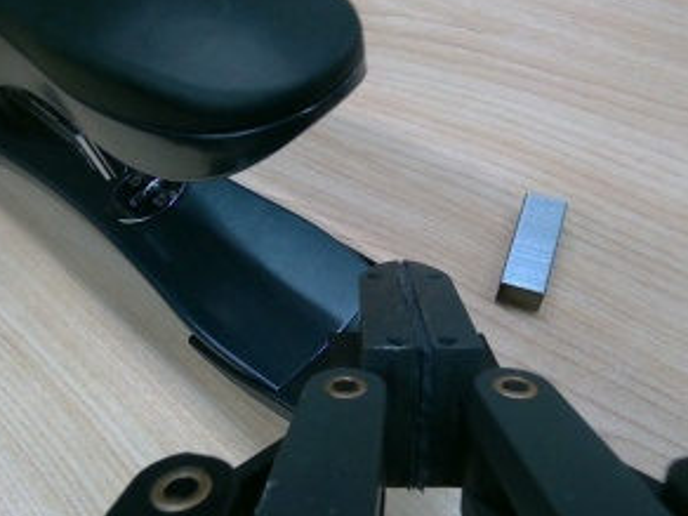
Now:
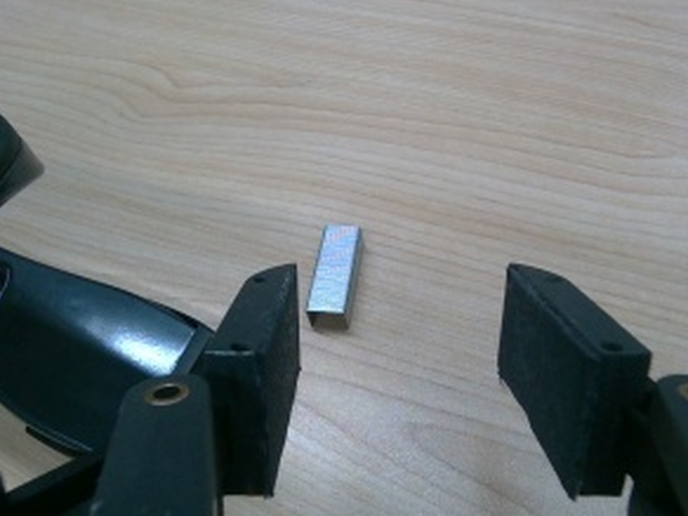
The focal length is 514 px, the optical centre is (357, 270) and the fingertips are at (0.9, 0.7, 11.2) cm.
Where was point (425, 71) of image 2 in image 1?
[645, 41]
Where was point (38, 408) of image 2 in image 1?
[206, 320]
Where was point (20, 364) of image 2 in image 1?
[191, 271]
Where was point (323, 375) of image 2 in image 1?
[507, 356]
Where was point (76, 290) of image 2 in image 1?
[252, 208]
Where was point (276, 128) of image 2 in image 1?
[467, 75]
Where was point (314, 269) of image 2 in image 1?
[509, 240]
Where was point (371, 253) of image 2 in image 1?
[568, 233]
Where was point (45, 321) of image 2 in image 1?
[217, 233]
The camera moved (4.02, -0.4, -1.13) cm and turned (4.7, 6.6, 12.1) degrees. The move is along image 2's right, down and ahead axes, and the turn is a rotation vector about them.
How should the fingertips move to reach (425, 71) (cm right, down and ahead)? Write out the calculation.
Match in image 1: (645, 41)
Lens distortion: small
Corrected for the turn = (645, 41) rotated by (-4.7, -6.6, -12.1) degrees = (519, 55)
Disparity in x = 519 − 425 = 94 px
Pixels from centre = 519 − 357 = 162 px
Depth = (focal length × move right − pixels from centre × move ahead) ÷ disparity = (514 × 4.02 − 162 × (-1.13)) ÷ 94 = (2066.28 − (-183.06)) ÷ 94 = 2249.34 ÷ 94 = 23.9 cm
Right of the camera = (x − centre x) × depth ÷ focal length = (425 − 357) × 23.9 ÷ 514 = 3.2 cm
Down from the camera = (y − centre y) × depth ÷ focal length = (71 − 270) × 23.9 ÷ 514 = -9.3 cm
Offset = (right, down, depth) − fingertips = (3.2, -9.3, 23.9) − (0.9, 0.7, 11.2) = (2.3, -10.0, 12.7) cm
Between the fingers? no
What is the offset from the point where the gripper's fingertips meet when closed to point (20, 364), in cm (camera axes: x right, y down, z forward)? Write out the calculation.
Match in image 1: (191, 271)
Lens distortion: small
Corrected for the turn = (191, 271) rotated by (-4.7, -6.6, -12.1) degrees = (131, 357)
Disparity in x = 131 − 20 = 111 px
Pixels from centre = 131 − 357 = -226 px
Depth = (focal length × move right − pixels from centre × move ahead) ÷ disparity = (514 × 4.02 − (-226) × (-1.13)) ÷ 111 = (2066.28 − 255.38) ÷ 111 = 1810.9 ÷ 111 = 16.3 cm
Right of the camera = (x − centre x) × depth ÷ focal length = (20 − 357) × 16.3 ÷ 514 = -10.7 cm
Down from the camera = (y − centre y) × depth ÷ focal length = (364 − 270) × 16.3 ÷ 514 = 3.0 cm
Offset = (right, down, depth) − fingertips = (-10.7, 3.0, 16.3) − (0.9, 0.7, 11.2) = (-11.6, 2.3, 5.1) cm
Between the fingers? no
